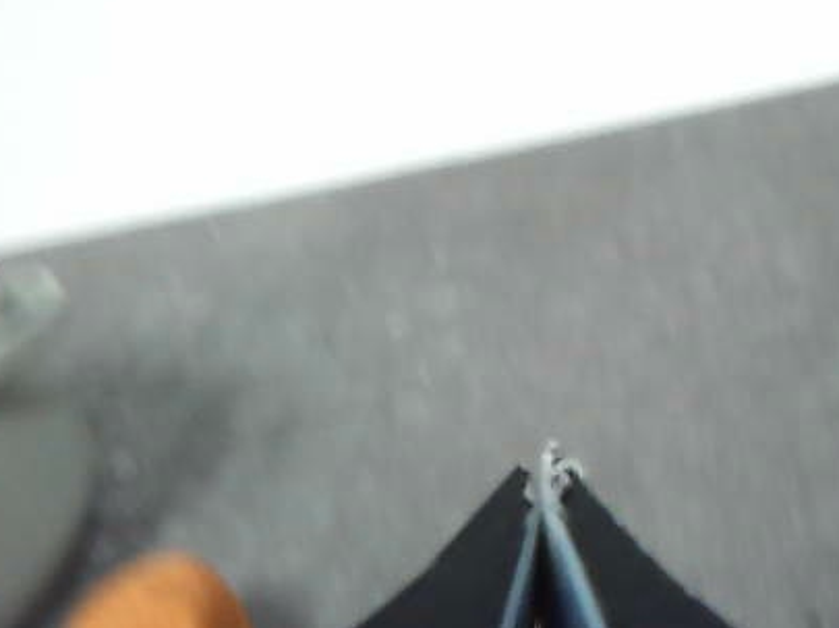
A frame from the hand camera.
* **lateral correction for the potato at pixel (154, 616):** left
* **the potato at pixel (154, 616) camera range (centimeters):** 29.5
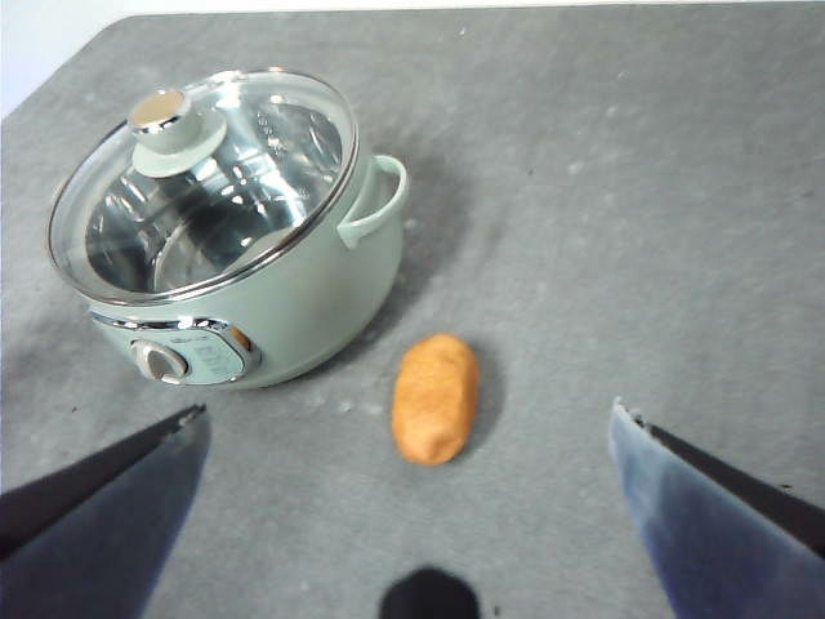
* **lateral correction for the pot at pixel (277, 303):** left
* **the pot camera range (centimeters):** 38.3
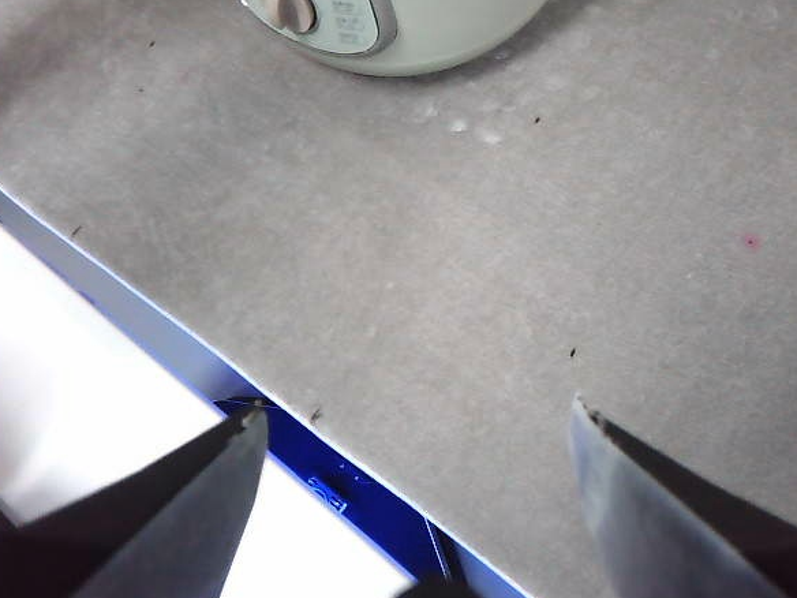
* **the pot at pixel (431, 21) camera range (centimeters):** 36.9
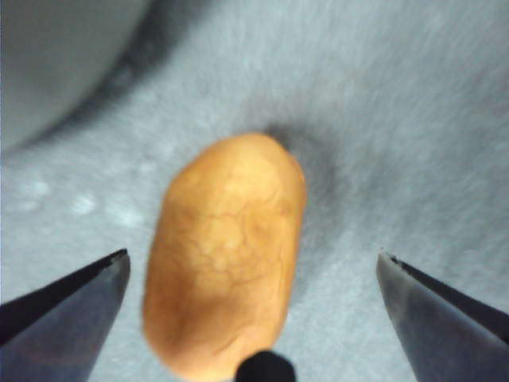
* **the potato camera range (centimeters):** 11.5
